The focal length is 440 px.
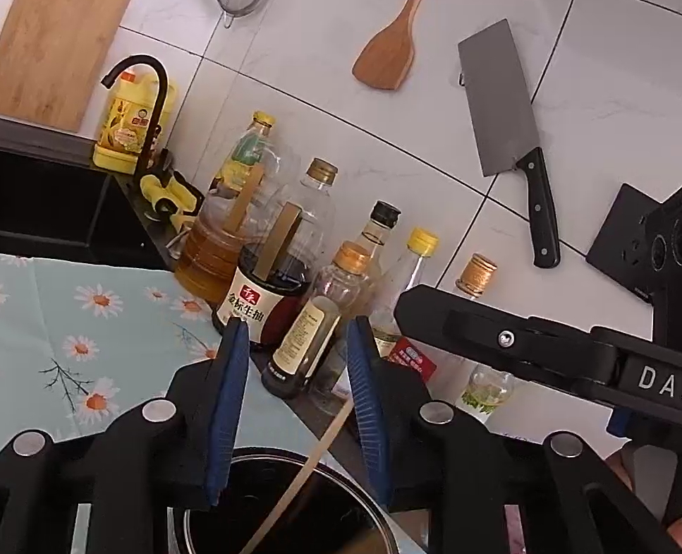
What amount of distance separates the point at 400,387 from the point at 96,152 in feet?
3.219

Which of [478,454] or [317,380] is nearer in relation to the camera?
[478,454]

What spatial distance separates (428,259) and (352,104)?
10.36 inches

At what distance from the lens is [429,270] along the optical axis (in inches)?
20.59

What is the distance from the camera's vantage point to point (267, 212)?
0.598 metres

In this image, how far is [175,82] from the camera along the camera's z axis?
92.1 cm

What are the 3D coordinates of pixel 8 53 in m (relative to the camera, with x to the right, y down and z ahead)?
(-0.672, -0.434, 0.604)

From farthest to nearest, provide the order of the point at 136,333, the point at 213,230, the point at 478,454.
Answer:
the point at 213,230
the point at 136,333
the point at 478,454

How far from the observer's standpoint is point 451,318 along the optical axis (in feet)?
0.470

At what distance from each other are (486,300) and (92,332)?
443mm

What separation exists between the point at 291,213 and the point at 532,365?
404 mm

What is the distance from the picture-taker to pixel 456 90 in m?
0.500

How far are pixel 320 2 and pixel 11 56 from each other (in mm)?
645

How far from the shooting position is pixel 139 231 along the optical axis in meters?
0.733

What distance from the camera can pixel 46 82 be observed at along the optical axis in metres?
0.698

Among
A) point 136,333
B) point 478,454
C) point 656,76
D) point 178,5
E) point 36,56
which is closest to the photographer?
point 478,454

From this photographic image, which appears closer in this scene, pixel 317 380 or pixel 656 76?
pixel 656 76

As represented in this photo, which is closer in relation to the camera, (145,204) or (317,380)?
(317,380)

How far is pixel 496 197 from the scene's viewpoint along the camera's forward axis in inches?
18.48

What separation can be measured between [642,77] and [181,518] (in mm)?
529

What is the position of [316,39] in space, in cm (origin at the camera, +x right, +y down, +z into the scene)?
(-3.7, -40.4, 66.8)

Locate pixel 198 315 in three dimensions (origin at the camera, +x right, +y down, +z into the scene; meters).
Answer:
(-0.194, 0.056, 0.577)

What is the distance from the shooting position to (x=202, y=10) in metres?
0.849
